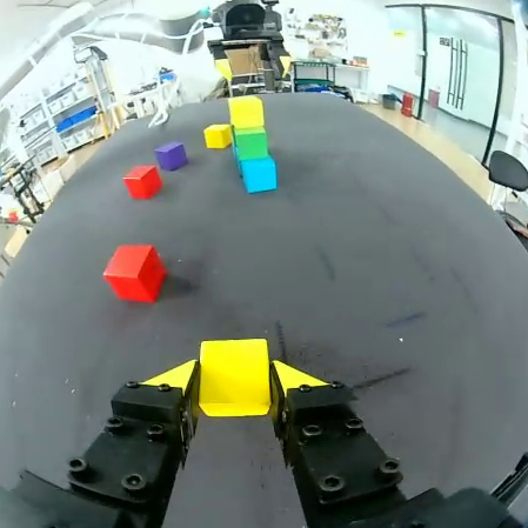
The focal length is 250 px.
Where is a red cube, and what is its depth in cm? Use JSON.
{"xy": [135, 273], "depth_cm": 15.1}
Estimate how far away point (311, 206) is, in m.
0.223
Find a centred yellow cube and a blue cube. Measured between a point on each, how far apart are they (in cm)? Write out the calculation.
Centred yellow cube: pixel (245, 108), depth ~ 21.4 cm
Blue cube: pixel (258, 171), depth ~ 23.1 cm
Offset in the image plane ~ 6.8 cm
Depth offset = 23.1 - 21.4 = 1.7 cm
Distance = sqrt(offset in the image plane**2 + depth offset**2) = sqrt(6.8**2 + 1.7**2) = 7.0 cm
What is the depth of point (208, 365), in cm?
10.3
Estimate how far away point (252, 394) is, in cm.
9.1
